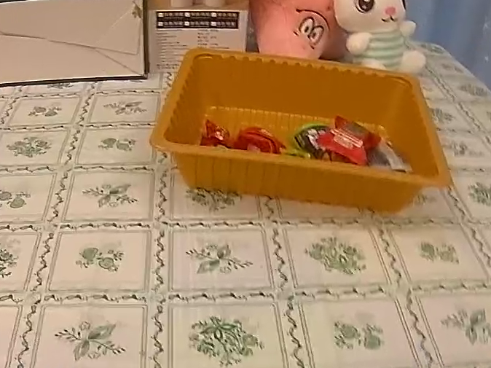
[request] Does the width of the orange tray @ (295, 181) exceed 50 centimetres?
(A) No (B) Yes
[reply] A
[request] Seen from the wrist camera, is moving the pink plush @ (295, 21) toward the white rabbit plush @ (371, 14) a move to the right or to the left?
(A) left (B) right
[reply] B
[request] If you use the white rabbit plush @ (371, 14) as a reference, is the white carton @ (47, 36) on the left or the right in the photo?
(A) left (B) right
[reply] A
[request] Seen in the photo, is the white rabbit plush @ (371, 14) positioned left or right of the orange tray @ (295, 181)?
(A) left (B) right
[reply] B
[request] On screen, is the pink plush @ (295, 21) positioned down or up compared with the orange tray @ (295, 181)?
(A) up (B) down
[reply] A
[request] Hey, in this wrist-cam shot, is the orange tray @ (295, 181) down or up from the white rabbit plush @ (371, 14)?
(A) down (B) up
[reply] A
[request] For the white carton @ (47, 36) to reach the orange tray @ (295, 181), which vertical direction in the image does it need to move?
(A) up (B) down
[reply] B
